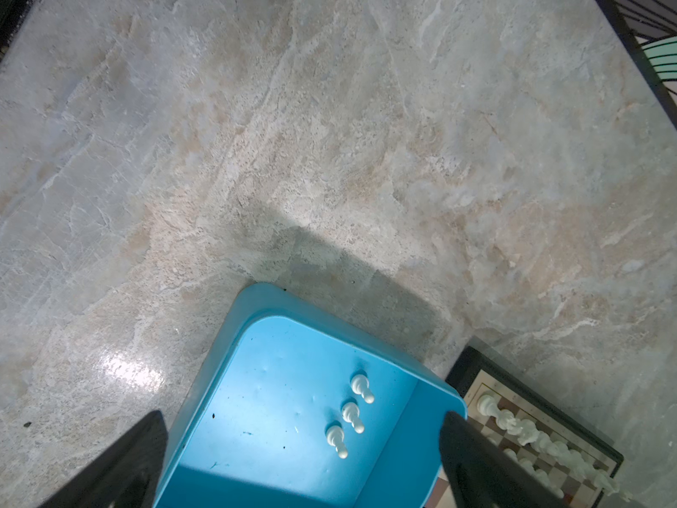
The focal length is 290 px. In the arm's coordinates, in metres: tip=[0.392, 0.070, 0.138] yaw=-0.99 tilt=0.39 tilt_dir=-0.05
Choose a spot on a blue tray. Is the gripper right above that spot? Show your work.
Blue tray: at (250, 452)
Going straight down, the gripper lands at: (259, 305)
Offset right in the picture ≈ -0.011 m
Offset up in the picture ≈ -0.116 m
Picture right, in the arm's axes = (cos(yaw), sin(yaw)) = (cos(-0.99), sin(-0.99)) = (0.549, -0.836)
Picture up, in the arm's axes = (-sin(yaw), cos(yaw)) = (0.836, 0.549)
Move = offset right · picture right + offset up · picture up = -0.011 · (0.549, -0.836) + (-0.116) · (0.836, 0.549) = (-0.103, -0.054) m
Target = tip + move = (0.392, 0.070) + (-0.103, -0.054) = (0.289, 0.016) m
Distance to move = √((-0.103)² + (-0.054)²) = 0.116 m
Lined up (within 0.02 m)? 0.116 ≥ 0.02, so no
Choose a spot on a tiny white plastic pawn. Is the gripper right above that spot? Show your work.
Tiny white plastic pawn: at (334, 434)
Going straight down, the gripper lands at: (259, 305)
Offset right in the picture ≈ 0.060 m
Offset up in the picture ≈ -0.110 m
Picture right, in the arm's axes = (cos(yaw), sin(yaw)) = (cos(-0.99), sin(-0.99)) = (0.549, -0.836)
Picture up, in the arm's axes = (-sin(yaw), cos(yaw)) = (0.836, 0.549)
Move = offset right · picture right + offset up · picture up = 0.060 · (0.549, -0.836) + (-0.110) · (0.836, 0.549) = (-0.059, -0.111) m
Target = tip + move = (0.392, 0.070) + (-0.059, -0.111) = (0.333, -0.041) m
Distance to move = √((-0.059)² + (-0.111)²) = 0.126 m
Lined up (within 0.02 m)? 0.126 ≥ 0.02, so no
